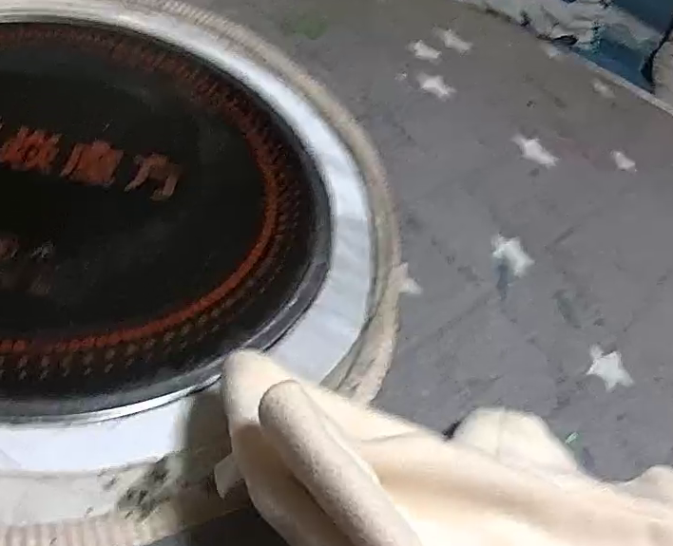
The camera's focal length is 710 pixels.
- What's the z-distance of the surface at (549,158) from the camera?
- Roughly 42.2 centimetres.
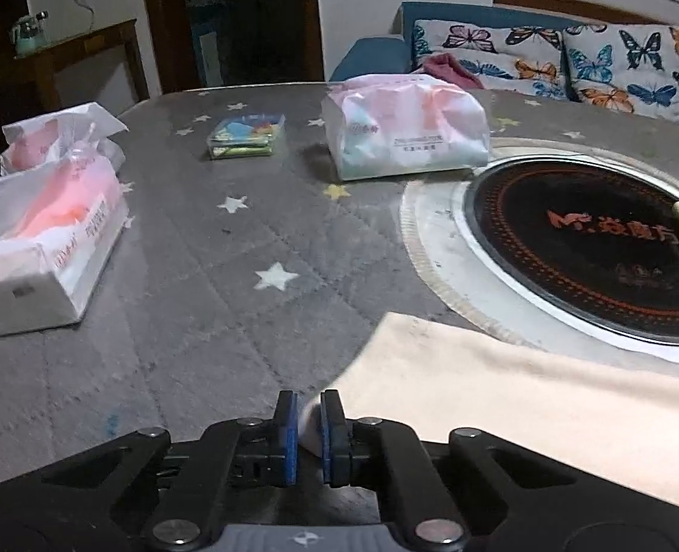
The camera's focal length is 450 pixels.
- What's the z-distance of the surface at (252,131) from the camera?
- Roughly 40.5 centimetres.
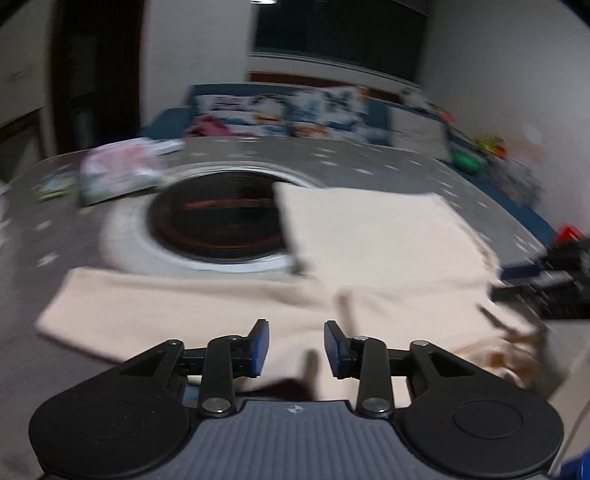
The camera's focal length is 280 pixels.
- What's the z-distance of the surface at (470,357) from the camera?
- Roughly 17.6 centimetres.
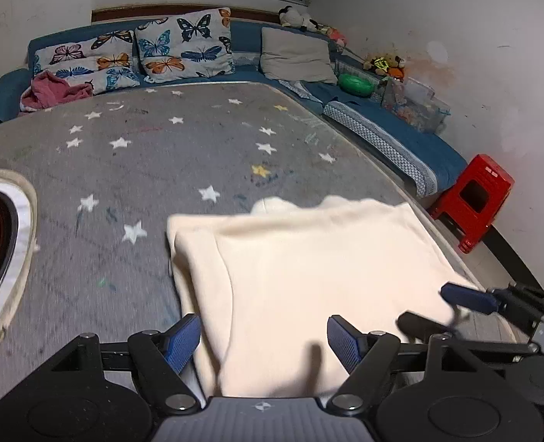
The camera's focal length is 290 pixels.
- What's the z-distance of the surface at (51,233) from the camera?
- Roughly 21.1 centimetres.
